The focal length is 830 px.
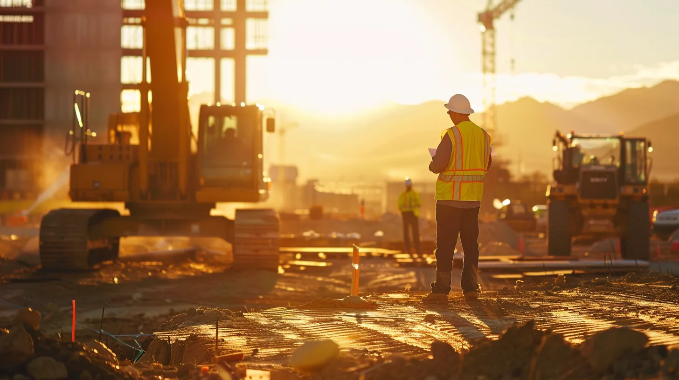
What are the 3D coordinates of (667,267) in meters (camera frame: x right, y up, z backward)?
(6.05, -1.43, -15.36)

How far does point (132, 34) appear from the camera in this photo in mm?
63406

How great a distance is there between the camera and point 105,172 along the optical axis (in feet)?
54.6

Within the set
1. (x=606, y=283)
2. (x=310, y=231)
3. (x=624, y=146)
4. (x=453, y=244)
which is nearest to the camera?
(x=453, y=244)

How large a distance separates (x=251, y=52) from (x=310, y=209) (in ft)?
66.2

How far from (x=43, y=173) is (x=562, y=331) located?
60.8 meters

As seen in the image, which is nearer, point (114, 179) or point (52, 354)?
point (52, 354)

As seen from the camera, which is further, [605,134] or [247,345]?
[605,134]

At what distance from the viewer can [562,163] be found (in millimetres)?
19797

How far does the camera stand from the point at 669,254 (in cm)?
2289

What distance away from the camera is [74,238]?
16.5 m

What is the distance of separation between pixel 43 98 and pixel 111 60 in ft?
21.3

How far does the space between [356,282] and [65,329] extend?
13.5 feet

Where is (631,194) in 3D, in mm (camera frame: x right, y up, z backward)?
(6741, -113, -19203)

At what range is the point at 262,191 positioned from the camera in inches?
687

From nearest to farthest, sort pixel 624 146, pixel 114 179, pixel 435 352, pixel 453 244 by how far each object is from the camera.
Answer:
pixel 435 352, pixel 453 244, pixel 114 179, pixel 624 146

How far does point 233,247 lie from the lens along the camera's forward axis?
669 inches

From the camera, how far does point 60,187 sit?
5706 centimetres

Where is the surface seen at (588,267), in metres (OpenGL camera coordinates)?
(4.59, -1.42, -15.32)

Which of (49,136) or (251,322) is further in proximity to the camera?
(49,136)

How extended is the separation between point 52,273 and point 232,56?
42113 millimetres

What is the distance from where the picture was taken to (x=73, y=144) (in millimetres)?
16438

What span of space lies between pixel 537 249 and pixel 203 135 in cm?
1384
